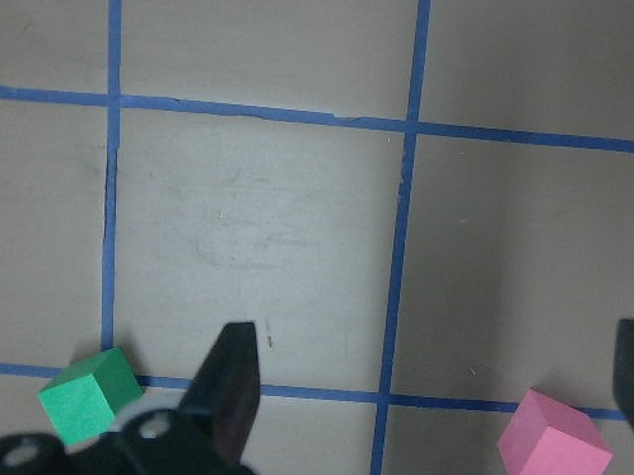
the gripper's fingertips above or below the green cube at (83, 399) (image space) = above
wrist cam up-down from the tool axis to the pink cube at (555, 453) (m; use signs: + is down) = +0.23
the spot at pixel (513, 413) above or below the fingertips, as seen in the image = below
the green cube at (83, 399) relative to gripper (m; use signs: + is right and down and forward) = (-0.25, +0.18, +0.26)
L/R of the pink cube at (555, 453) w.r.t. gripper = right
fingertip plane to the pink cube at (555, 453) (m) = 0.27
